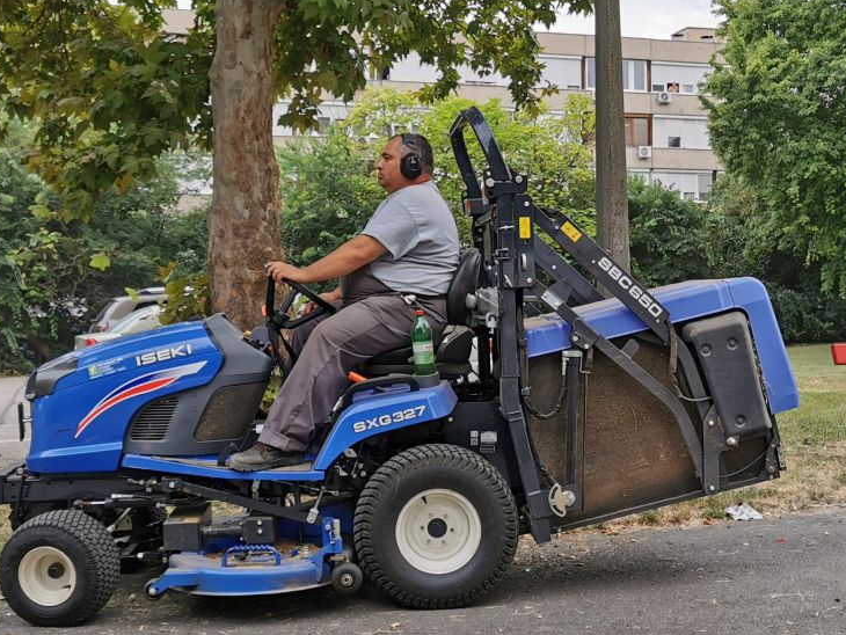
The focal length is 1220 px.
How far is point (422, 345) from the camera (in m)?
5.641
